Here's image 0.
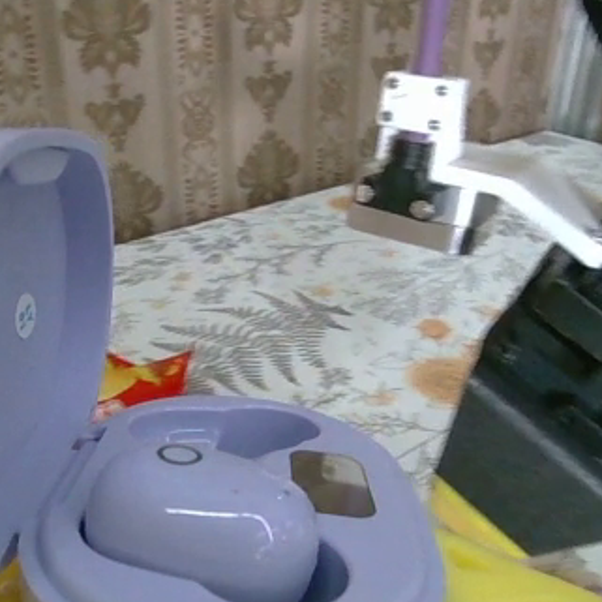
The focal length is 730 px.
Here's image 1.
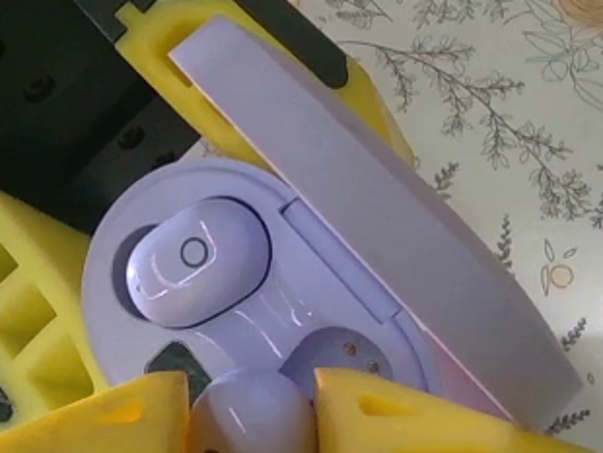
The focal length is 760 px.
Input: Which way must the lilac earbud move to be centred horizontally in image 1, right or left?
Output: right
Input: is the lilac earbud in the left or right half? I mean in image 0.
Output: left
